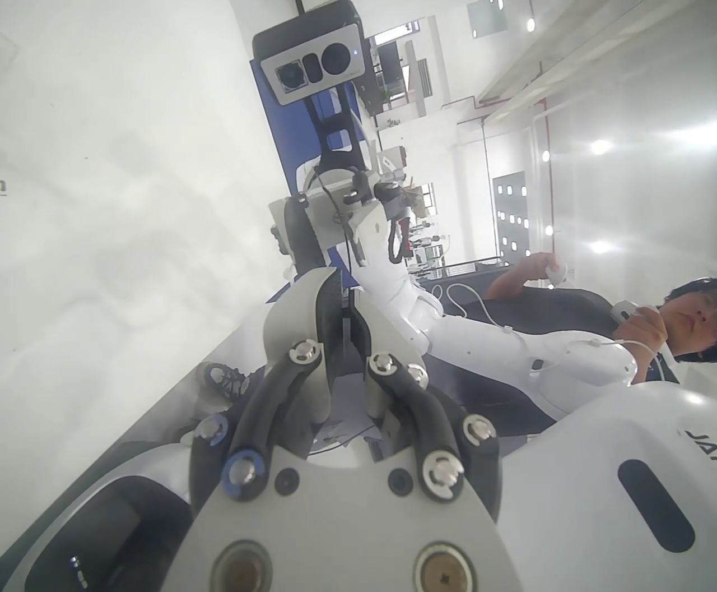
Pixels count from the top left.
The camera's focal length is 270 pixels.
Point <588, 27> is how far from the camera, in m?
3.74 m.
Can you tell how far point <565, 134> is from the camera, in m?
4.91 m.
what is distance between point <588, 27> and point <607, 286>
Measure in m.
4.43 m.
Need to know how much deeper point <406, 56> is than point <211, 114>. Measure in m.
4.72 m.
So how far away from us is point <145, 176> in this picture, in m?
0.29 m.
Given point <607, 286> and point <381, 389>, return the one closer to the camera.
Point <381, 389>.
